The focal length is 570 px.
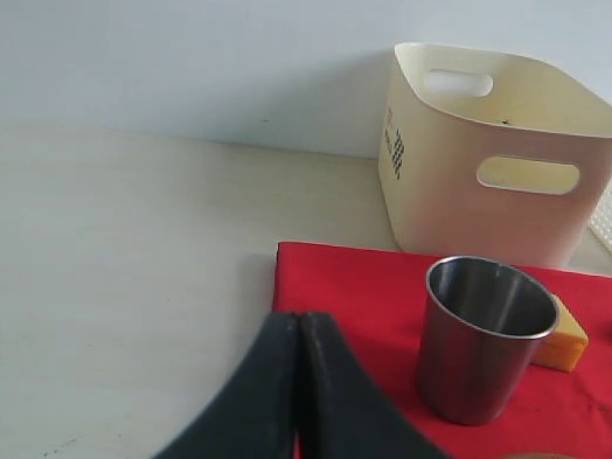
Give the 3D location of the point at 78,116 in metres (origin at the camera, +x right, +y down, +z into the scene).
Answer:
(-0.270, -0.135, 0.677)

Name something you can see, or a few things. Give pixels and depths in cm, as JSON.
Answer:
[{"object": "steel cup", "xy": [470, 355], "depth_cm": 32.5}, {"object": "tabletop", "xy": [80, 298], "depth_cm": 43.2}]

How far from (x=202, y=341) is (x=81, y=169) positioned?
287mm

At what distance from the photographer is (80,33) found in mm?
622

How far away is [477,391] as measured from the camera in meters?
0.337

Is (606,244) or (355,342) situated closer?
(355,342)

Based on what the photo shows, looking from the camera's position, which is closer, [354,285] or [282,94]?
[354,285]

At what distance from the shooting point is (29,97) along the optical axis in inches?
26.17

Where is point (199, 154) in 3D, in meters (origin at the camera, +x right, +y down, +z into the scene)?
(-0.124, -0.087, 0.661)

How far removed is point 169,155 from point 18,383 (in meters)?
0.339

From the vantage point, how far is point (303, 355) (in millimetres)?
98

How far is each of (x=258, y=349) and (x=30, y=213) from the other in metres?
0.486

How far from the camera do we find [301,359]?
0.322ft

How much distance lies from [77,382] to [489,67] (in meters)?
0.512

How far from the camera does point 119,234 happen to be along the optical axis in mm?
507

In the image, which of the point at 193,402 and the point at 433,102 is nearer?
the point at 193,402

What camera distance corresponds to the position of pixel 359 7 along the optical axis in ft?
1.976

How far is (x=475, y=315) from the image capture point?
14.71 inches
